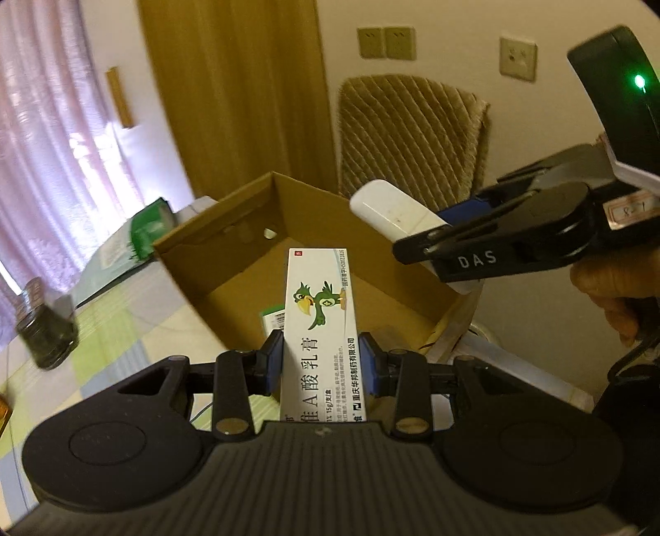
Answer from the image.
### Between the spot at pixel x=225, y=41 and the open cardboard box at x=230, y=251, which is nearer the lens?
Of the open cardboard box at x=230, y=251 and the spot at pixel x=225, y=41, the camera is closer to the open cardboard box at x=230, y=251.

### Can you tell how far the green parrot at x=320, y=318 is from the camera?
The camera depth at the green parrot at x=320, y=318 is 15.4 centimetres.

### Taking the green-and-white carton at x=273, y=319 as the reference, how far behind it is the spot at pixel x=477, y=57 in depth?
Measured from the camera, the spot at pixel x=477, y=57 sits behind the green-and-white carton at x=273, y=319 by 23.8 centimetres.

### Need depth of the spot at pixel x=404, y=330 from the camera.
Relative to the camera, the spot at pixel x=404, y=330 sits at a depth of 36.7 centimetres.

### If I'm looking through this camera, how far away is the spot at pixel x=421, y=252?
In camera coordinates, the spot at pixel x=421, y=252 has a depth of 18.2 centimetres.

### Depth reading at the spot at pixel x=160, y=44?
Measured from the camera, the spot at pixel x=160, y=44 is 44.6 centimetres away.

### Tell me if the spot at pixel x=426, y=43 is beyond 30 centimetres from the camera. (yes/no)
yes

